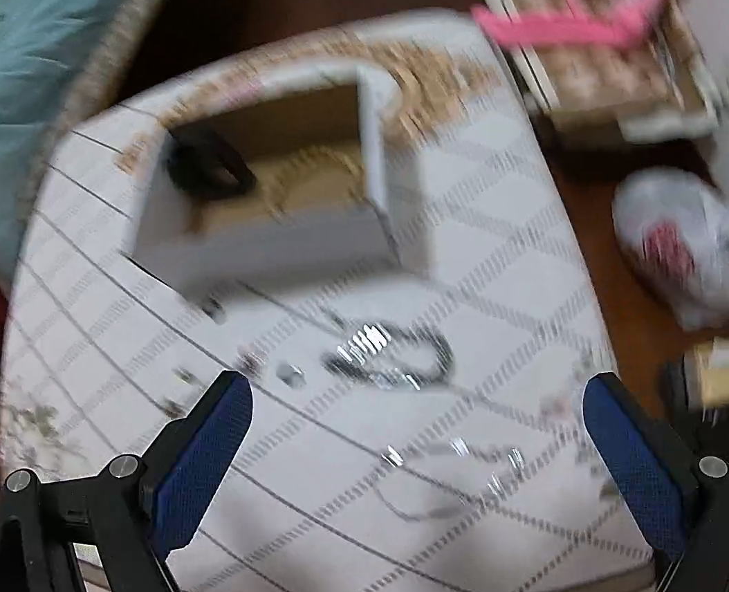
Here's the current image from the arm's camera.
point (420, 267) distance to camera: 287 mm.
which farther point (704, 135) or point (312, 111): Point (704, 135).
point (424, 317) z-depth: 274 mm.
